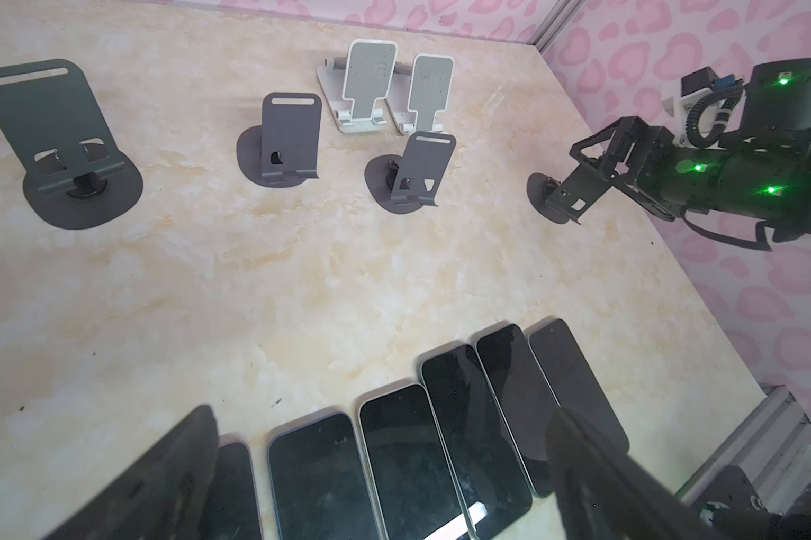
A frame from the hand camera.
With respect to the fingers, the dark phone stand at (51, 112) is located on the left.
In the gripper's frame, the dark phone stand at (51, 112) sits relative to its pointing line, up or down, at 40mm up.
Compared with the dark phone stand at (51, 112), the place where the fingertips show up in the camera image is lower.
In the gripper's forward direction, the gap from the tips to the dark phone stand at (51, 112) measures 205mm.
